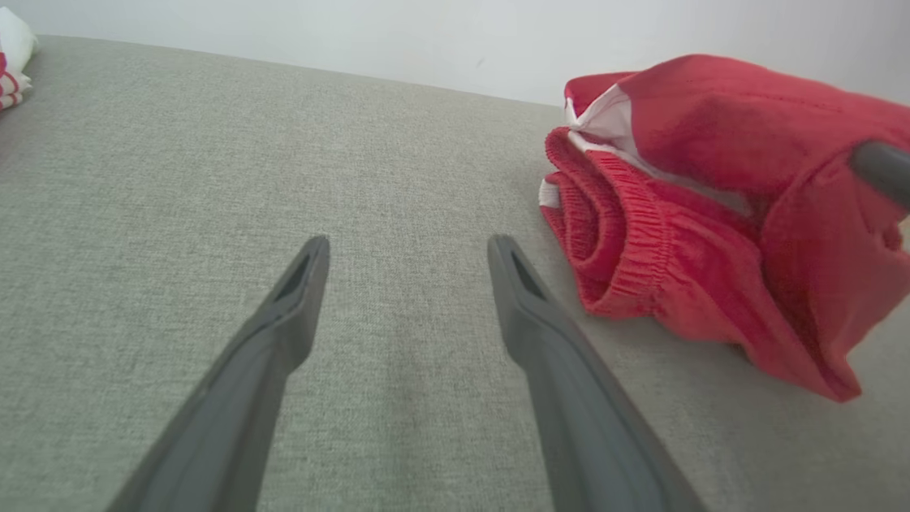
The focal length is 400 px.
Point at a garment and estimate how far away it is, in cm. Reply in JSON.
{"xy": [705, 202], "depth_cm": 17.7}
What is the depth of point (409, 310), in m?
0.185
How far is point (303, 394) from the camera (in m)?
0.151
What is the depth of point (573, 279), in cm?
21.9
